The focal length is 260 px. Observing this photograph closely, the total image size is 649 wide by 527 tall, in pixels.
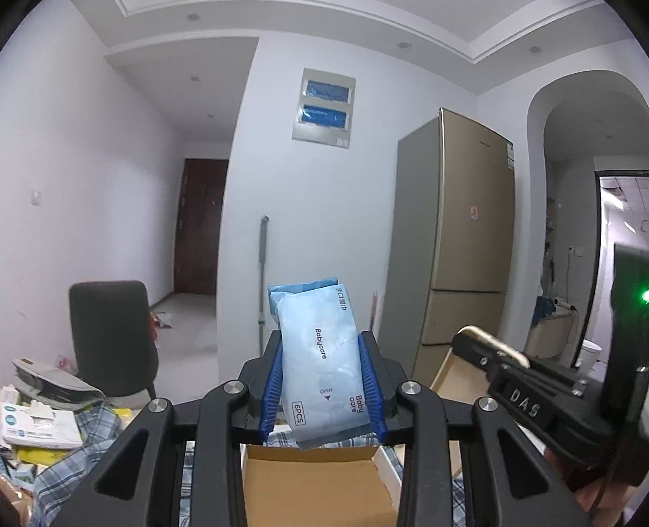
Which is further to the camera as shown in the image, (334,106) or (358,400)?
(334,106)

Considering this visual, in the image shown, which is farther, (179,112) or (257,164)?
(179,112)

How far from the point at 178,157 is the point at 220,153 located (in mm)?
676

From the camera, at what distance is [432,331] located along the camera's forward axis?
1.050 metres

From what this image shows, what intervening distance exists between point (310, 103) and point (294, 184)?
51.1 centimetres

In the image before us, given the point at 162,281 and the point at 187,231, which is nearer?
the point at 162,281

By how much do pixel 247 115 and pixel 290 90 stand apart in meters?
0.292

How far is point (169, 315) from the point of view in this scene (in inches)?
107.65

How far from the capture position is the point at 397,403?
0.074 meters

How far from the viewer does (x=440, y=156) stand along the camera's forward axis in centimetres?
98.3

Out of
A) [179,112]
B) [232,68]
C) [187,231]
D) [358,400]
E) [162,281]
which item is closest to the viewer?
[358,400]

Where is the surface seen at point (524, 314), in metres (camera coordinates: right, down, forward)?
(1.283, 0.316, 1.287)

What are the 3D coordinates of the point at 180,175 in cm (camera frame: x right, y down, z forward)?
(-223.9, -138.8, 345.6)

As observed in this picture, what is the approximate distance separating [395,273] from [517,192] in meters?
0.995

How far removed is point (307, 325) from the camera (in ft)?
0.383

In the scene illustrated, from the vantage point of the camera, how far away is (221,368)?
4.484ft

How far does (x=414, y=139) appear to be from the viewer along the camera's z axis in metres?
1.210

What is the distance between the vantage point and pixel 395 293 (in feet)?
4.530

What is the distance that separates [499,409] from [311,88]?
1633 mm

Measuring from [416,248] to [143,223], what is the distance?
290.7 cm

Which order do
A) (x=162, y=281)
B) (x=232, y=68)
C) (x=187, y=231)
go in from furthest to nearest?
(x=187, y=231) → (x=162, y=281) → (x=232, y=68)

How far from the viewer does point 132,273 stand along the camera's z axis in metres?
2.293

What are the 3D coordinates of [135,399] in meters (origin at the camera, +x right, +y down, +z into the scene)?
(-1.257, 0.893, 1.207)
